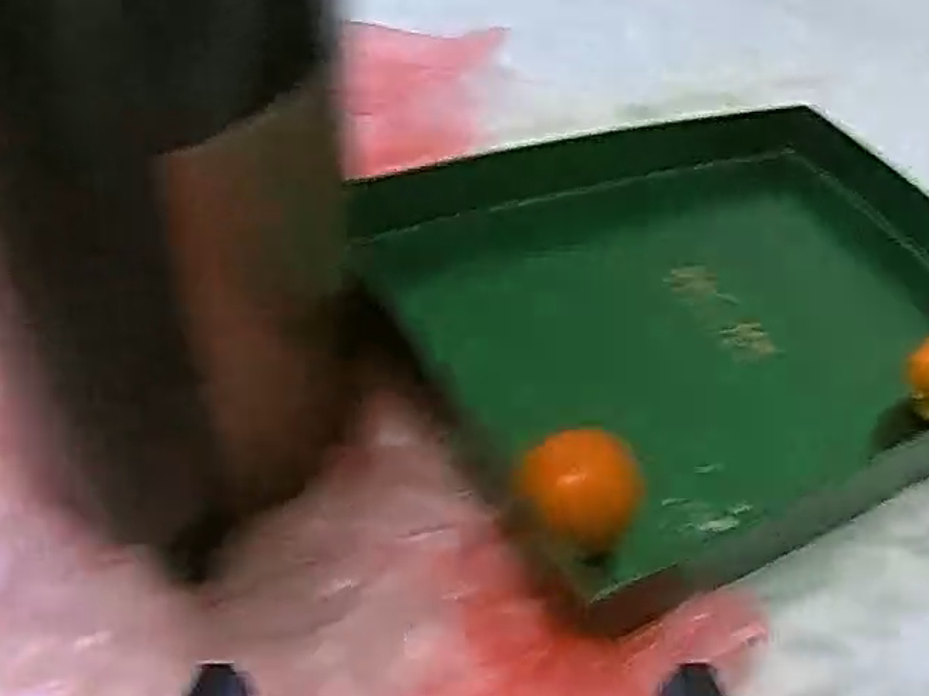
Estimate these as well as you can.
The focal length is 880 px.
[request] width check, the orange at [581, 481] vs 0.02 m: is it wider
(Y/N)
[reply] Y.
